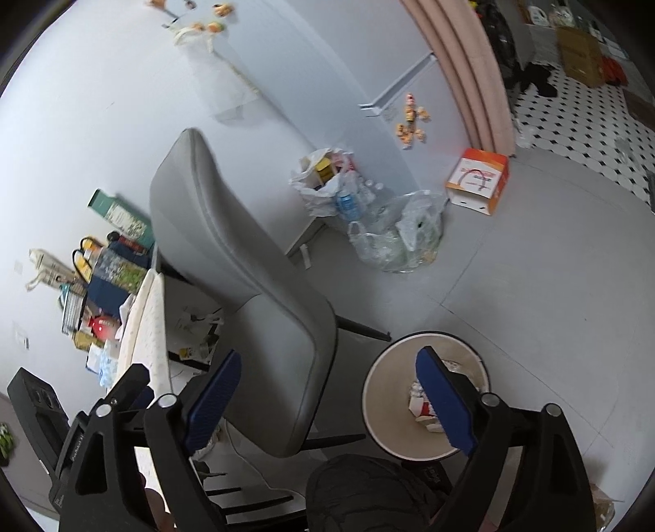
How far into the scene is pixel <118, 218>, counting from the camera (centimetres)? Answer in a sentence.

The distance from the camera to pixel <118, 218> is 70.0 centimetres.

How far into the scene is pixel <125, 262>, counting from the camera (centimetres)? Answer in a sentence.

The distance from the camera to pixel <125, 262> is 54.5 centimetres.

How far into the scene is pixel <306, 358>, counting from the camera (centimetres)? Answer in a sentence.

The distance from the camera to pixel <306, 358> is 52.4 centimetres.

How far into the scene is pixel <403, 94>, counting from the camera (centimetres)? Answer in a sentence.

The distance from the camera to pixel <403, 94> is 58.9 centimetres.

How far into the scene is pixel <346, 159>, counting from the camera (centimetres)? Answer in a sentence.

The distance from the camera to pixel <346, 159> is 92.3 centimetres.

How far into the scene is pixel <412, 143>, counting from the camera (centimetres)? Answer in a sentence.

The distance from the camera to pixel <412, 143> is 69.7 centimetres.

